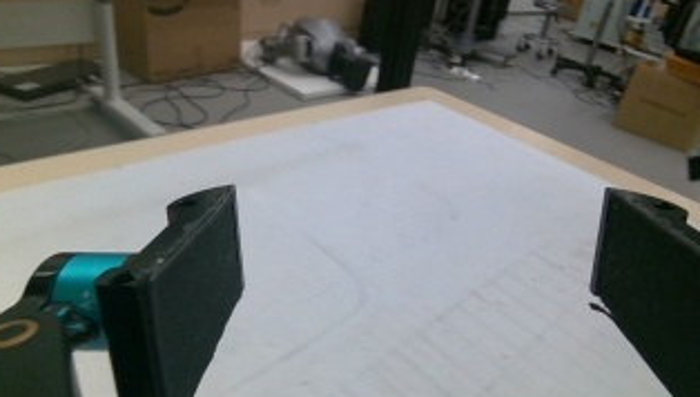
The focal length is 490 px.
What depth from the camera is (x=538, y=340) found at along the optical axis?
28.9 cm

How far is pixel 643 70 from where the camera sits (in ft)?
7.980

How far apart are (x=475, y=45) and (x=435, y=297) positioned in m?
3.671

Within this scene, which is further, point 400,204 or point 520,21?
point 520,21

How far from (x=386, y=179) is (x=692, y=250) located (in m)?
0.365

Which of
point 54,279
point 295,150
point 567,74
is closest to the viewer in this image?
point 54,279

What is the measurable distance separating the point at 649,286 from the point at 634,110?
2.899m

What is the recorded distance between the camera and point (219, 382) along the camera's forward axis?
23.8cm

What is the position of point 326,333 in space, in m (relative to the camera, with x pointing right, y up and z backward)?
(-0.013, -0.075, -0.273)

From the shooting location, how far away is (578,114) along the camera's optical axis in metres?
2.738

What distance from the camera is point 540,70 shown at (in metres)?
3.490

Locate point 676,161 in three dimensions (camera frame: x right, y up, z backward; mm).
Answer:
(1621, 183, -2316)

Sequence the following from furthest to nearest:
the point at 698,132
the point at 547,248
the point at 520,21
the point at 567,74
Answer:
the point at 520,21 > the point at 567,74 > the point at 698,132 > the point at 547,248

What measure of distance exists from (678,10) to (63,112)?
12.281ft

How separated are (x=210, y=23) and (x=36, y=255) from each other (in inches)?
89.12

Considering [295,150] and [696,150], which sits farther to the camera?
[696,150]

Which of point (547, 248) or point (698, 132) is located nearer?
point (547, 248)

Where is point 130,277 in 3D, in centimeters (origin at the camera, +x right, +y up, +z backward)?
(-2.9, -1.1, -6.6)

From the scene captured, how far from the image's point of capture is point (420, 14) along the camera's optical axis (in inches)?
54.97

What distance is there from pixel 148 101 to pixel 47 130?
17.01 inches

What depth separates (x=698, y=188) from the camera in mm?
2049

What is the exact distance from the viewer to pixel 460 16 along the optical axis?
3.586 metres

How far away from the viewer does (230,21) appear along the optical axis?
2.405 metres
